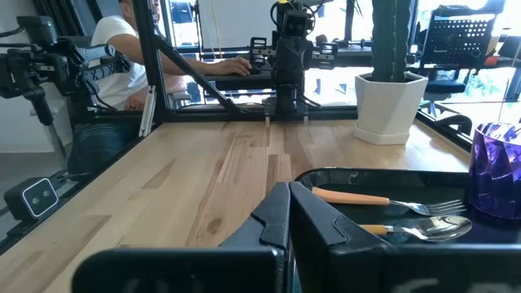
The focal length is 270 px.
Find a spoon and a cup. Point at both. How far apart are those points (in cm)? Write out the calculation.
Spoon: pixel (436, 229), depth ≈ 33.6 cm
Cup: pixel (492, 194), depth ≈ 33.3 cm
Gap across the image ≈ 8.3 cm
Depth gap = 33.6 - 33.3 = 0.3 cm
Distance = sqrt(gap across the image^2 + depth gap^2) = sqrt(8.3^2 + 0.3^2) = 8.3 cm
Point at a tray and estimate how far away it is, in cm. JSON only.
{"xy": [415, 186], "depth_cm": 42.3}
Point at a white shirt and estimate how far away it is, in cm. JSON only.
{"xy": [120, 85], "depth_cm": 87.0}
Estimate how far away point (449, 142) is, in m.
0.585
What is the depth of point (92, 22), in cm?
241.5
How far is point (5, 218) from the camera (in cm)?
36.7
